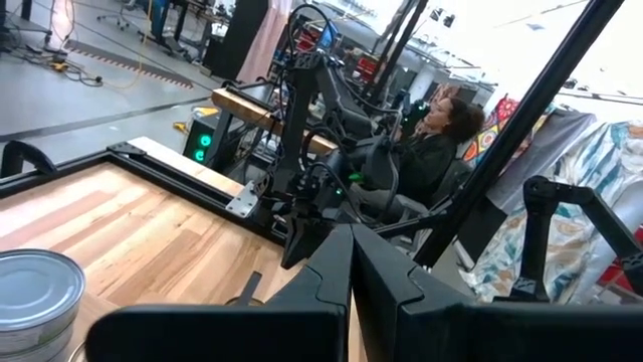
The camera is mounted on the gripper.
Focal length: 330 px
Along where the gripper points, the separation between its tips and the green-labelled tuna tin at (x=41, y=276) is 14.1 cm.
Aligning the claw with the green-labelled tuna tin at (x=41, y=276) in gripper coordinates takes 25.9 cm left and 11.8 cm down.
